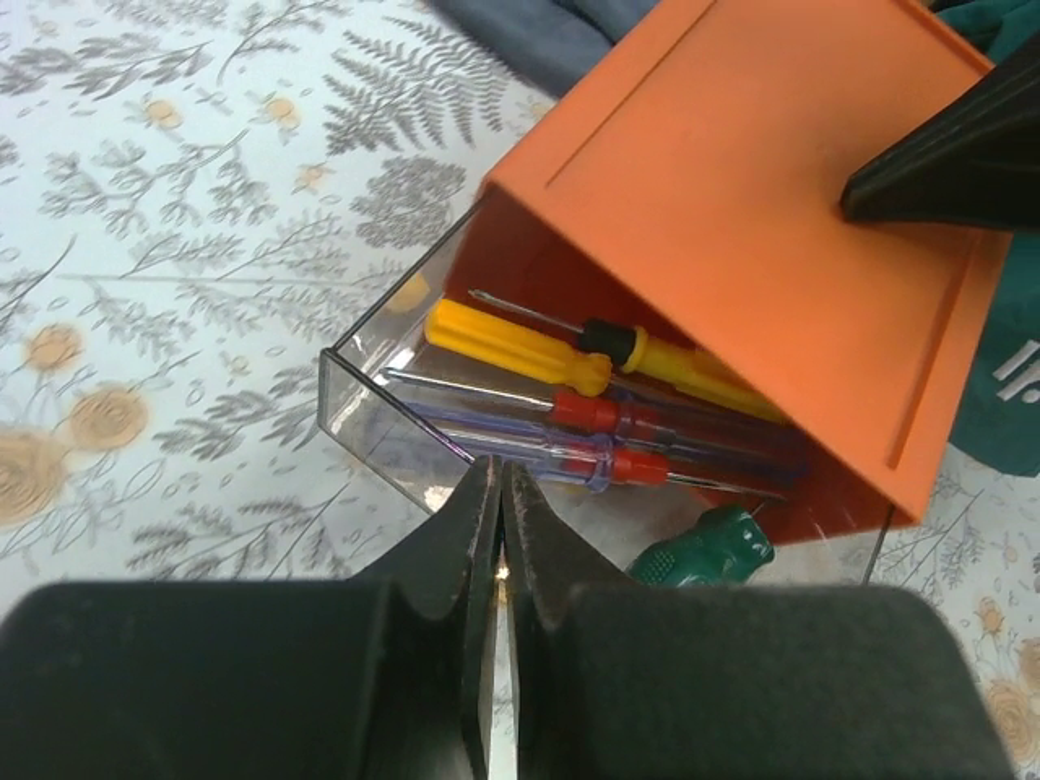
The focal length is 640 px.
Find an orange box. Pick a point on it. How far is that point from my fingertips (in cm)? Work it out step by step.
Where the fingertips would meet: pixel (501, 473), depth: about 14.9 cm
Orange box: pixel (667, 203), depth: about 19.7 cm
Forward = object depth - fingertip depth = 19.7 - 14.9 = 4.8 cm
Right of the fingertips: about 5.1 cm
Down from the fingertips: about -7.8 cm
Total distance = sqrt(forward^2 + right^2 + down^2) = sqrt(4.8^2 + 5.1^2 + (-7.8)^2) = 10.5 cm
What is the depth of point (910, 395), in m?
0.20
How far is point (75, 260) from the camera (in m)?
0.28
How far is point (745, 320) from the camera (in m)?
0.19
